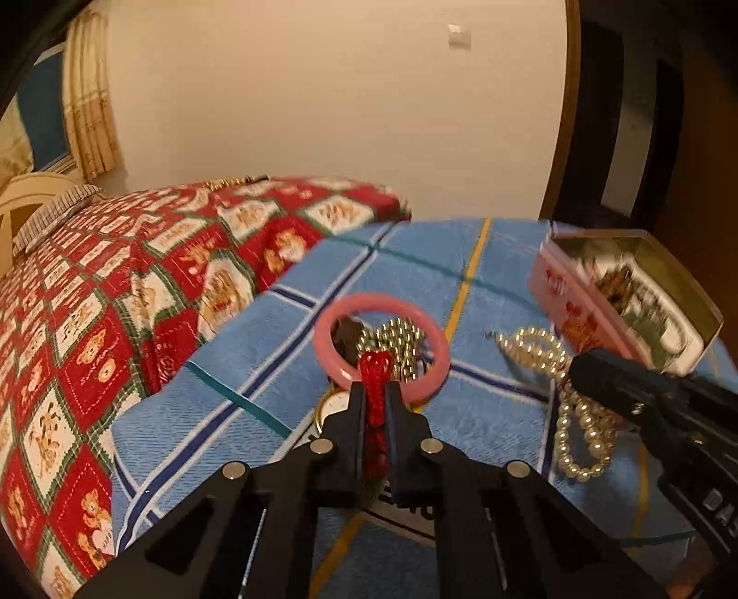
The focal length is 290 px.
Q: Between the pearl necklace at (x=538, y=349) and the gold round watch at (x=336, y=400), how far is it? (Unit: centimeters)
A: Just about 11 centimeters.
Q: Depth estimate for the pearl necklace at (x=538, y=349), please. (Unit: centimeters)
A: That's 13 centimeters.
